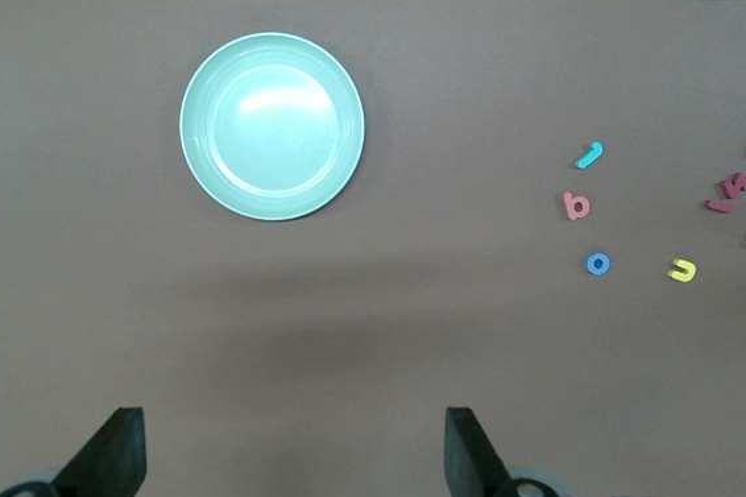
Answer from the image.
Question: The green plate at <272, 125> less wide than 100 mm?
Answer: No.

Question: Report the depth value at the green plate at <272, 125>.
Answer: 56.1 cm.

